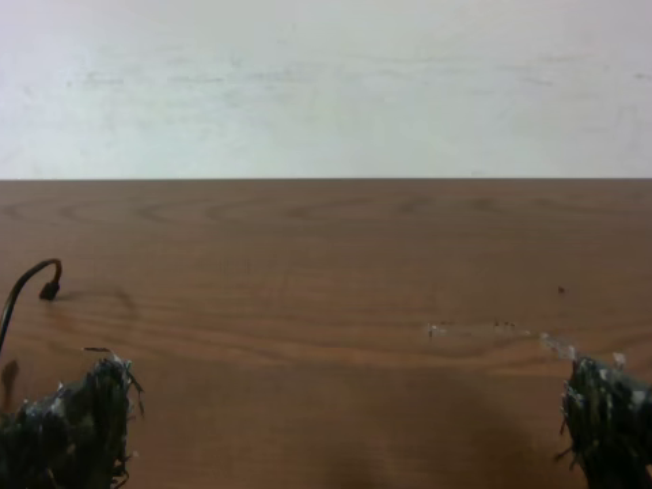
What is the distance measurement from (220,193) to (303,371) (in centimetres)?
33.8

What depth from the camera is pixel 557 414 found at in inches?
10.54

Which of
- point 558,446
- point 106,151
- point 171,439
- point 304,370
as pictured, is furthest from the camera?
point 106,151

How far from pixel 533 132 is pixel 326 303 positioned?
344 mm

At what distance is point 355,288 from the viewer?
15.42 inches

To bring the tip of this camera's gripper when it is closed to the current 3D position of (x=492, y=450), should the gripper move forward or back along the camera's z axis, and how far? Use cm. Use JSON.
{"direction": "forward", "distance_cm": 15.7}

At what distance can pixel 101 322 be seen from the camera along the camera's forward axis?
1.245ft

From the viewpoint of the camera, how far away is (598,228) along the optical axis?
17.63 inches

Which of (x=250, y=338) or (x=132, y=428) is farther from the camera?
(x=250, y=338)

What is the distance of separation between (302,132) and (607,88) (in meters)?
0.362

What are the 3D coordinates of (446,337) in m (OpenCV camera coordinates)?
(0.091, 0.070, 0.332)

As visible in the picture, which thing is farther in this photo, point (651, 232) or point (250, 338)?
point (651, 232)

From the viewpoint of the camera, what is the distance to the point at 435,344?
327 millimetres

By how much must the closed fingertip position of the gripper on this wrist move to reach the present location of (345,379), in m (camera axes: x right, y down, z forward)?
(0.012, 0.059, 0.211)

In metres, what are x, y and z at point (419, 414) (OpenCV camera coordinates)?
(0.059, 0.108, 0.276)

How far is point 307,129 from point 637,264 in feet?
1.286

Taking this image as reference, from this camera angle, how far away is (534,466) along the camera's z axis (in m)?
0.242

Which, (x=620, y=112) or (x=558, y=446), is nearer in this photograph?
(x=558, y=446)

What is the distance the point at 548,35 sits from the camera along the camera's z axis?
471mm

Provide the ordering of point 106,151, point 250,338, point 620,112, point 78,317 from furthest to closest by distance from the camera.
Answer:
point 106,151 → point 620,112 → point 78,317 → point 250,338

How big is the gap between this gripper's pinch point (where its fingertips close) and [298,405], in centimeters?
20.8

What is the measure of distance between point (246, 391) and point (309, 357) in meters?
0.050

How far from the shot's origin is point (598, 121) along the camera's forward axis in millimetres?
507

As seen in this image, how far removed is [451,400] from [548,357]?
0.270 feet

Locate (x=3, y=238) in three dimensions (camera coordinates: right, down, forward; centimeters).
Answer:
(-37.7, -0.7, 52.0)

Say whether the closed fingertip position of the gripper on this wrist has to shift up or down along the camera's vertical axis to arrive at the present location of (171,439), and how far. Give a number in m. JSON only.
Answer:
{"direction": "down", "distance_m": 0.087}

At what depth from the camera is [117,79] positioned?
57.6cm
